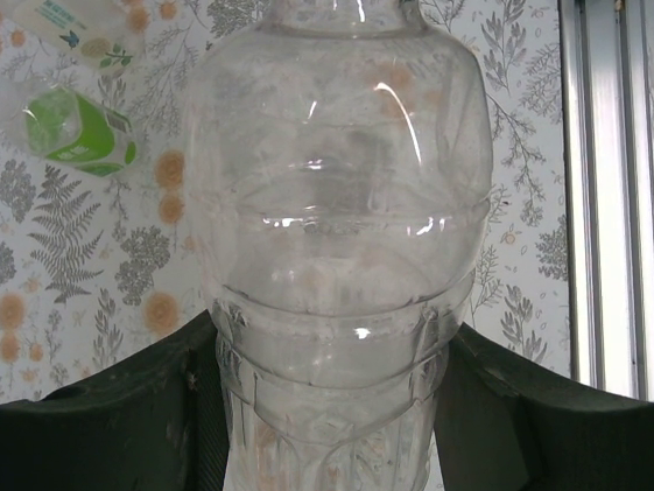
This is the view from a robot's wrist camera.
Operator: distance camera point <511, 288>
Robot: Somewhere near 38.2 cm.
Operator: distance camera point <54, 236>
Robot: Somewhere near 50.4 cm.
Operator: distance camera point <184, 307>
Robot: Somewhere near 45.6 cm.
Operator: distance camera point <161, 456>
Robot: Somewhere near 7.8 cm.
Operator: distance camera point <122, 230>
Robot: Somewhere near 48.2 cm.
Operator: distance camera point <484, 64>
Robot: Somewhere near 40.2 cm.
